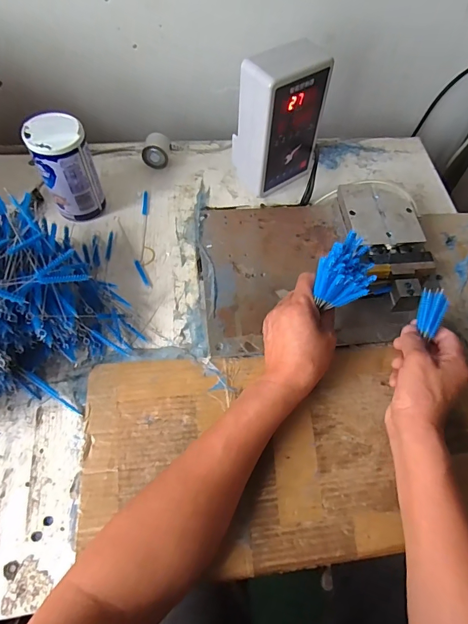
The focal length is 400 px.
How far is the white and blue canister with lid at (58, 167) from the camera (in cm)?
51.0
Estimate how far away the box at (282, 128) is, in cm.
54.7
